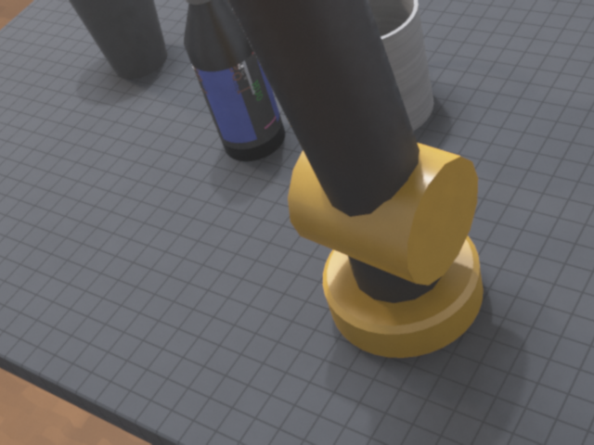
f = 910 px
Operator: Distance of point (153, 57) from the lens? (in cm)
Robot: Somewhere near 91.7 cm.
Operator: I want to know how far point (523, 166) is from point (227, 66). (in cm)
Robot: Somewhere around 24.8 cm.
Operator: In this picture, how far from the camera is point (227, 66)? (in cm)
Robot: 72.3 cm or so.
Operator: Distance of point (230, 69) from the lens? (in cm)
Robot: Estimated at 72.6 cm.
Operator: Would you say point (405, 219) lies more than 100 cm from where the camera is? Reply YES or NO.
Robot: NO
